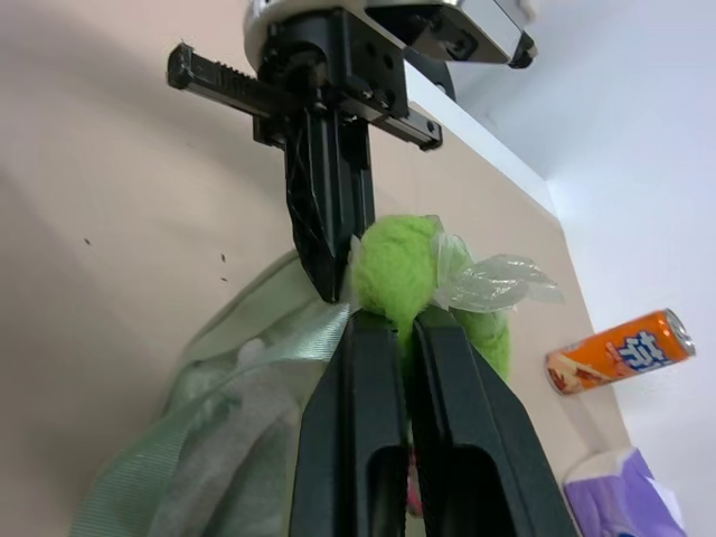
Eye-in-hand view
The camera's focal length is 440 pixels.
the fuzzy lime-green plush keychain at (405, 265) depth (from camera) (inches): 4
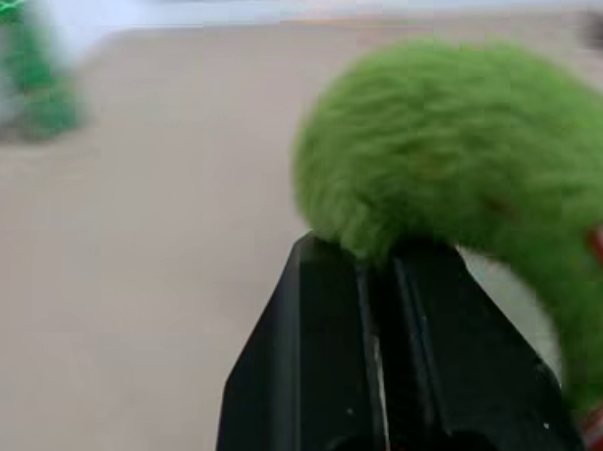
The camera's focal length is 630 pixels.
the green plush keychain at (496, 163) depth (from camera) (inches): 3
